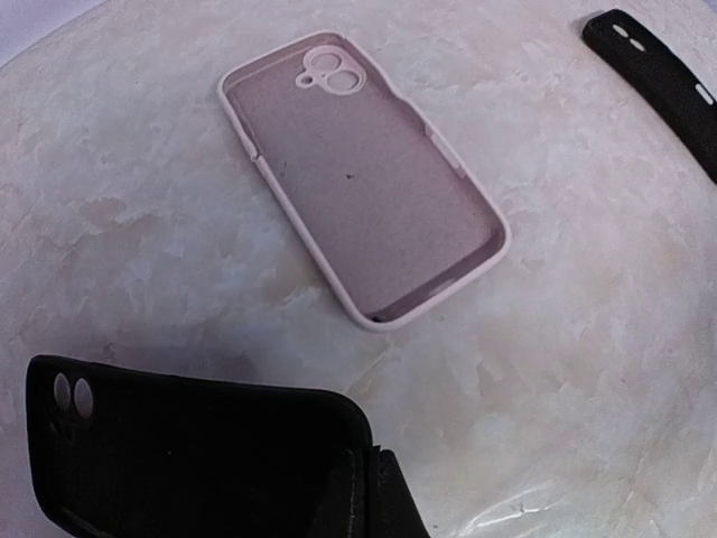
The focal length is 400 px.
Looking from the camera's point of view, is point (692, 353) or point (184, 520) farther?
point (692, 353)

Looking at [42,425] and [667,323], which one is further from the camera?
[667,323]

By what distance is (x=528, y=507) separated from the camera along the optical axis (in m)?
0.13

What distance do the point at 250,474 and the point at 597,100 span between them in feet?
0.85

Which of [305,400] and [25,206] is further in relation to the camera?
[25,206]

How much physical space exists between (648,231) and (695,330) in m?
0.06

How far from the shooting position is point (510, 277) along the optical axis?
163 millimetres

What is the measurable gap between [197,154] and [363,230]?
0.293ft

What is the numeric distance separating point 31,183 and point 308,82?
0.17 m

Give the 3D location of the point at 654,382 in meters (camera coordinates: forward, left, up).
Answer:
(0.150, -0.143, -0.055)

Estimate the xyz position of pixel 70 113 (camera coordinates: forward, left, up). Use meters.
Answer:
(0.182, 0.176, 0.095)

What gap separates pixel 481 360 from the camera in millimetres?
152

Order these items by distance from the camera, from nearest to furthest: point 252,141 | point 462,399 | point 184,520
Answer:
point 184,520 < point 462,399 < point 252,141

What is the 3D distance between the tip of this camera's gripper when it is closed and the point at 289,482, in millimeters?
23

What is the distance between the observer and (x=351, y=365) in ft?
0.49

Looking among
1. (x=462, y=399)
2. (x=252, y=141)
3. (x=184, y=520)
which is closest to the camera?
(x=184, y=520)

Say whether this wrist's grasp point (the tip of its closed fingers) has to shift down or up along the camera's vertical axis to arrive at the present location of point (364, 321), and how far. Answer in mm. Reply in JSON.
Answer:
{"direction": "up", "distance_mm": 31}

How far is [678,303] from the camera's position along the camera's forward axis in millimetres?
162

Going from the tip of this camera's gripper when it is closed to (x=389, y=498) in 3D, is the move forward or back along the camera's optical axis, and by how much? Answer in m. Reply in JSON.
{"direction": "back", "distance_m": 0.025}

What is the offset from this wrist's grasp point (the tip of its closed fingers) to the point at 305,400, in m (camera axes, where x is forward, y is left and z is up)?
(0.008, 0.016, 0.015)

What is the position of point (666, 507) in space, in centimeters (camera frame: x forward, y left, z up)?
(13.1, -15.4, -11.9)

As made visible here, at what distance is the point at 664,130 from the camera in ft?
0.65

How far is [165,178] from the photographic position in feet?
0.56

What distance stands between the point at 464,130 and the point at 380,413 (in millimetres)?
137

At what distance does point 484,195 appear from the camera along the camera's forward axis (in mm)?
161

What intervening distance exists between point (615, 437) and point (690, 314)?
84mm

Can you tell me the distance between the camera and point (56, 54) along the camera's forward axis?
199 millimetres
